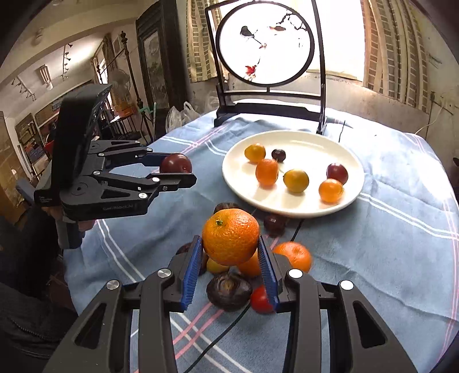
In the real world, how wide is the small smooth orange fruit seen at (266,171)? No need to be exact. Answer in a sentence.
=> The true width of the small smooth orange fruit seen at (266,171) is 0.04 m.
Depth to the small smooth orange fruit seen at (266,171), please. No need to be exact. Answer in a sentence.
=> The camera is separated from the small smooth orange fruit seen at (266,171) by 0.26 m.
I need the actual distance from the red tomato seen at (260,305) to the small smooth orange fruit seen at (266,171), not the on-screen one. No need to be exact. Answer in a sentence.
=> Between the red tomato seen at (260,305) and the small smooth orange fruit seen at (266,171), the distance is 0.19 m.
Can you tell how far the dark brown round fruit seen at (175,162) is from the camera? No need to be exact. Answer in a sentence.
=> The distance between the lens and the dark brown round fruit seen at (175,162) is 0.19 m.
